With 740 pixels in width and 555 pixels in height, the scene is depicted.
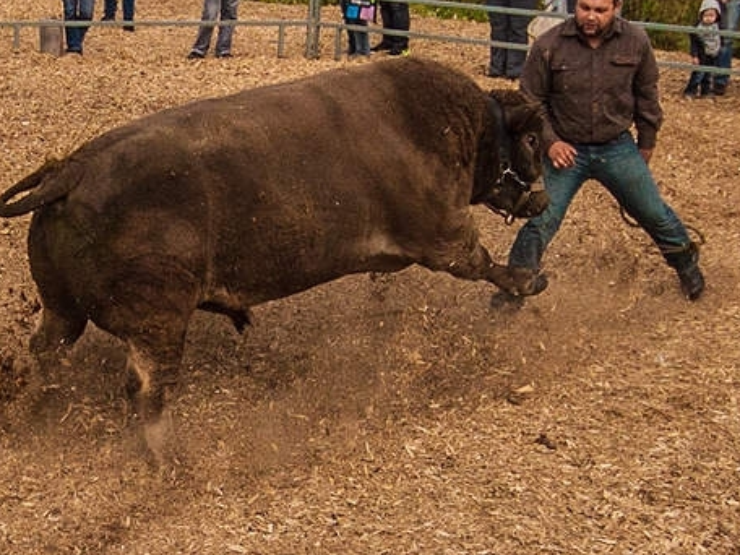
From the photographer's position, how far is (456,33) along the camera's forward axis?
1471 centimetres

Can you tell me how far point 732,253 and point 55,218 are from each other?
4.32m

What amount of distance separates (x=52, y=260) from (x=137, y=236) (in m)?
0.40

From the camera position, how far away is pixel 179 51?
13.4m

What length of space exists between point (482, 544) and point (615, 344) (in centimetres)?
210

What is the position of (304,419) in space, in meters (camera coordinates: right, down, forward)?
(-0.29, 0.63, 6.42)

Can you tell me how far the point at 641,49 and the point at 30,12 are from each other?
32.3 ft

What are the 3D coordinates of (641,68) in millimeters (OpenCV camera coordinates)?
(1397, -1071, 7243)

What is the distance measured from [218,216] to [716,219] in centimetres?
425

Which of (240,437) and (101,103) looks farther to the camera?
(101,103)

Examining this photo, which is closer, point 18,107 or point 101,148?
point 101,148

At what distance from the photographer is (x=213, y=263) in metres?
5.89

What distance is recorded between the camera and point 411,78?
6623 millimetres

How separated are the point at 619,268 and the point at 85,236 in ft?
11.8

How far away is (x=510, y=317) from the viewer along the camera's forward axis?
7.42 meters

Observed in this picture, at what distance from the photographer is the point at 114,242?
563 centimetres

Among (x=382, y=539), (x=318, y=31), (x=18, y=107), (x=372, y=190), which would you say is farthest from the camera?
(x=318, y=31)

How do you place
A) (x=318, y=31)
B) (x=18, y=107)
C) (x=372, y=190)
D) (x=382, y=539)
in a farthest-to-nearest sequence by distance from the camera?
(x=318, y=31)
(x=18, y=107)
(x=372, y=190)
(x=382, y=539)

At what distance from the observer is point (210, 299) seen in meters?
6.01

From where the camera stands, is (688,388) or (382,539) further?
(688,388)

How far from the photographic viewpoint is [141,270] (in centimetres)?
566

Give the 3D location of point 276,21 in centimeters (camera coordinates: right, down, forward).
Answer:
(-85, -233, 1298)

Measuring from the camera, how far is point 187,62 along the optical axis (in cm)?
1238
